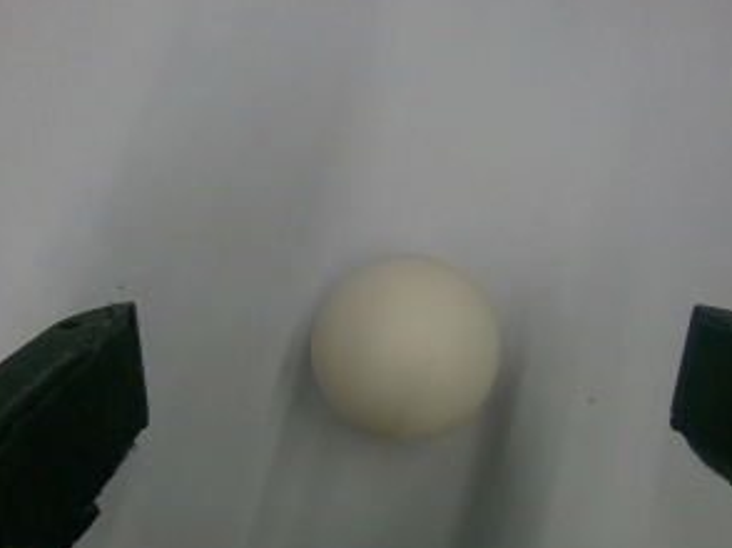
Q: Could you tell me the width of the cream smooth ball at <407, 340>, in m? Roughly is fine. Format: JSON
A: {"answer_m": 0.04}
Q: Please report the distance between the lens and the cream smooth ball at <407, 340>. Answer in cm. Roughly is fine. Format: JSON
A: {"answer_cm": 11}
